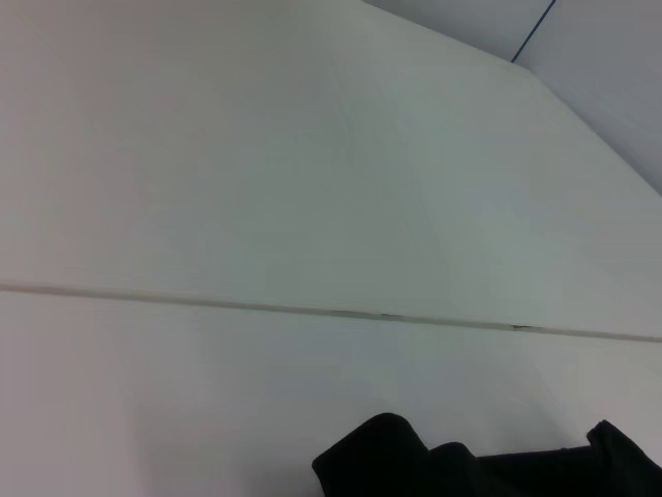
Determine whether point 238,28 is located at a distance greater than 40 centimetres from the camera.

Yes.

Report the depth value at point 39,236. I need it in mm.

Approximately 279 millimetres.

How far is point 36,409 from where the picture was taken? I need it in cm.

Approximately 22.0 centimetres.

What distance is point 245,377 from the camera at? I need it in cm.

Approximately 27.3 centimetres.

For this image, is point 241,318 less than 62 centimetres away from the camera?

Yes.

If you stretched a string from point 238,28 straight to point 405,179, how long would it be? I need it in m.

Approximately 0.217 metres.

